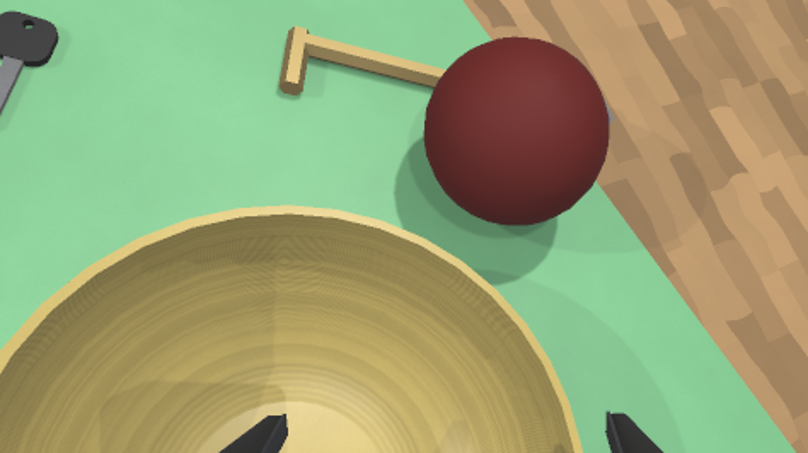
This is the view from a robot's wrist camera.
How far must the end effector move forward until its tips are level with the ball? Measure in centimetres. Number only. 12.7
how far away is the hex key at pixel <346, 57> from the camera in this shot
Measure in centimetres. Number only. 31.1
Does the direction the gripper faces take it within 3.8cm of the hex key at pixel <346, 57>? no
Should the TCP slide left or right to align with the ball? right
